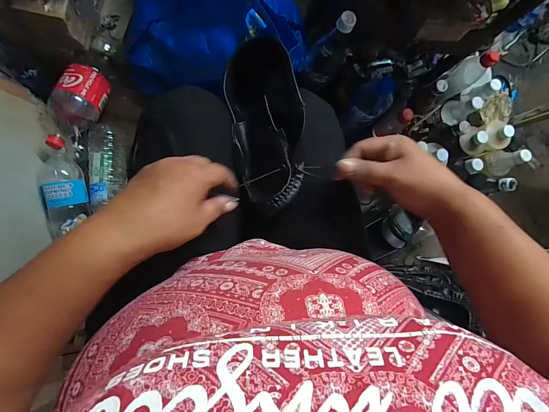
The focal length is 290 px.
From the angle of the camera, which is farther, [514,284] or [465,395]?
[514,284]

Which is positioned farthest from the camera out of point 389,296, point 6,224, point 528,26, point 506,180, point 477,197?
point 528,26

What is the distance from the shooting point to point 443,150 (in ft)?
2.31

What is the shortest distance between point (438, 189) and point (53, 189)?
700mm

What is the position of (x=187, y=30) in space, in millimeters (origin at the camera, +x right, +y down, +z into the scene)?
(-170, -342, 574)

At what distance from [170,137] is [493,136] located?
790mm

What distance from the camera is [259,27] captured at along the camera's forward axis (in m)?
0.45

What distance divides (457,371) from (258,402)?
9.7cm

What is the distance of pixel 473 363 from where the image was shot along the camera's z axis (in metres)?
0.15

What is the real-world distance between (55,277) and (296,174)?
239 mm

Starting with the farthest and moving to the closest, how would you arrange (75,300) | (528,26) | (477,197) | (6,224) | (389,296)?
(528,26), (6,224), (477,197), (389,296), (75,300)

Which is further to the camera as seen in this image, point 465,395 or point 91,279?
point 91,279

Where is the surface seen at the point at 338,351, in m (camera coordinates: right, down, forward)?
(0.033, 0.075, 0.152)

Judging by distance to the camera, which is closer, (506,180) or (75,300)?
(75,300)

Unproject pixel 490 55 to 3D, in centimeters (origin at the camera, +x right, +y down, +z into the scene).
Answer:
(46.5, -32.3, 63.0)

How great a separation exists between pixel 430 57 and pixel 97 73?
33.20 inches

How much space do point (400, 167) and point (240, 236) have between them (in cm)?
20.1

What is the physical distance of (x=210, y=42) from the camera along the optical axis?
0.54 meters

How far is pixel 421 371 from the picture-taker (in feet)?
0.47

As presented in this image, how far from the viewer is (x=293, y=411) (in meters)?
0.13

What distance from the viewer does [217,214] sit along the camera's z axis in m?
0.30

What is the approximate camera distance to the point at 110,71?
2.448ft

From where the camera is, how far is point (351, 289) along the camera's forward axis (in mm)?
232
